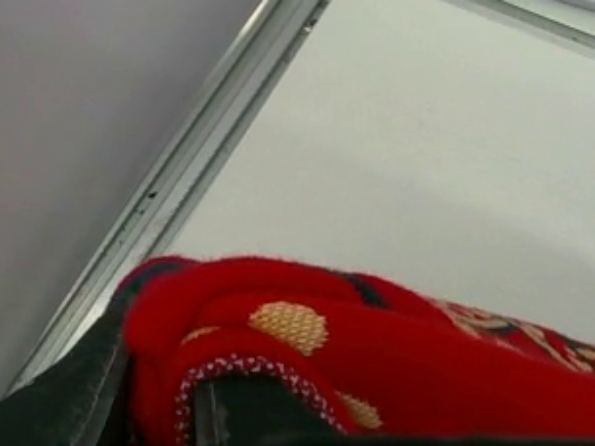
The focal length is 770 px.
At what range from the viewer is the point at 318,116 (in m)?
0.47

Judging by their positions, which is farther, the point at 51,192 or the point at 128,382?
the point at 51,192

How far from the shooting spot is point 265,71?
495mm

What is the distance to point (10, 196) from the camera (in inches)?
14.88

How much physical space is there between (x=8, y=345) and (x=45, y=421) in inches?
15.37

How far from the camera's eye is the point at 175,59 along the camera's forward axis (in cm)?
46.3

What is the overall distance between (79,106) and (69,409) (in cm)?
33.2

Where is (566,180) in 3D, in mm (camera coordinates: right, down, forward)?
(146, -23, 439)

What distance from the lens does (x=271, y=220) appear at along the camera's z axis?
0.45m

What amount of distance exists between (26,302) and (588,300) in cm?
30.9

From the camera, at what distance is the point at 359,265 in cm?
43.1

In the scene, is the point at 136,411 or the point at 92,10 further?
the point at 92,10

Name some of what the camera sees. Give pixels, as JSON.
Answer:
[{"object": "red cloth", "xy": [404, 351]}]

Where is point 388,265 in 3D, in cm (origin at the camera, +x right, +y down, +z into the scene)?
(4.9, 2.3, 42.9)

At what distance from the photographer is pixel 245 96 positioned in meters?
0.49

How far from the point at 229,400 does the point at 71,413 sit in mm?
19

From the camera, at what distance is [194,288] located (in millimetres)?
119

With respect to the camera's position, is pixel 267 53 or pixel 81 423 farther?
pixel 267 53
